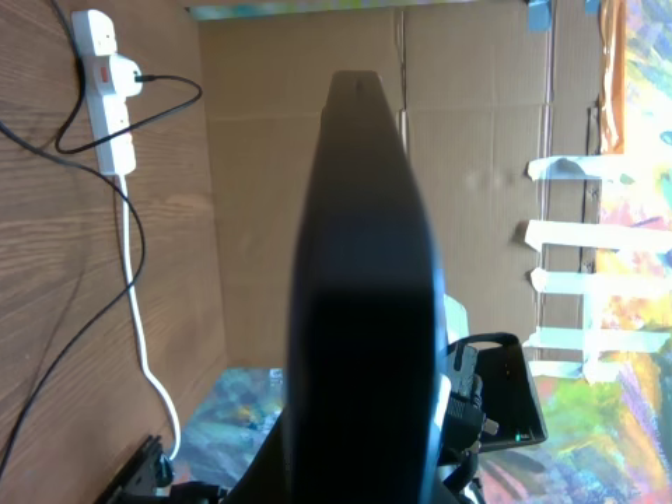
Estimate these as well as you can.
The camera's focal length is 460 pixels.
The range from the camera to the surface at column 539, row 265 is 104.0 cm.
Between the surface at column 129, row 238 and the surface at column 28, row 119, the distance is 23.0 cm.
The surface at column 521, row 322 has a depth from the camera of 107.0 cm.
The actual distance between the surface at column 245, row 179 and the surface at column 539, row 265 is close to 70.0 cm.
The surface at column 665, row 332 appears at a camera distance of 105.3 cm.
Of the surface at column 602, row 357 and the surface at column 28, row 119, the one nearer the lens is the surface at column 28, row 119.
